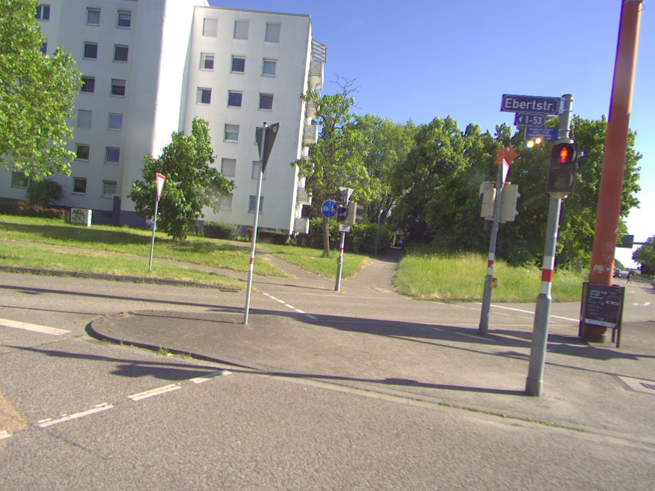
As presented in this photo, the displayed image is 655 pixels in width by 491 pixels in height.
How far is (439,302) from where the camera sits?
586 inches

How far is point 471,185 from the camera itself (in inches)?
1188

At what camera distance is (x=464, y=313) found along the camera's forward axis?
39.6 feet

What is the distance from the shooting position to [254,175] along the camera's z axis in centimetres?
3390

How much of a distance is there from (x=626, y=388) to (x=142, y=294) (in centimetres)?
885

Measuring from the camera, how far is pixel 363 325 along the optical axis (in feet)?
26.5

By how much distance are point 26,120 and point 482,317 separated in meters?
18.0

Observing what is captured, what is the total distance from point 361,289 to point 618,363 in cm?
910

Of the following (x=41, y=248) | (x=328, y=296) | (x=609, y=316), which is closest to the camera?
(x=609, y=316)

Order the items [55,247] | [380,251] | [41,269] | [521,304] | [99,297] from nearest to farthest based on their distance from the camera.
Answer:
[99,297] < [41,269] < [55,247] < [521,304] < [380,251]

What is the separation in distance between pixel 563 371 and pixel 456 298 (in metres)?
9.60

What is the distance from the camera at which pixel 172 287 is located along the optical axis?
1064 centimetres

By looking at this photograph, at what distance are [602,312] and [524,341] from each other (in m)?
2.22

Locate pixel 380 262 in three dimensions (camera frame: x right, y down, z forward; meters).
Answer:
(3.30, 1.04, 25.19)

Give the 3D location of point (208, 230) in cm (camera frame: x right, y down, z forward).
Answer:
(-854, -105, 2866)

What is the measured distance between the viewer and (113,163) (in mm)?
33903

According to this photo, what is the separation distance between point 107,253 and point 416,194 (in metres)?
39.5

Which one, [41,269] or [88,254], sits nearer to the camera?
[41,269]

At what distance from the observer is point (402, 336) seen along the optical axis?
7411 mm

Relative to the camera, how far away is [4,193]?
33767mm

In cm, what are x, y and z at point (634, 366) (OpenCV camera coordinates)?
(534, 203, 720)

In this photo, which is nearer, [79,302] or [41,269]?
[79,302]
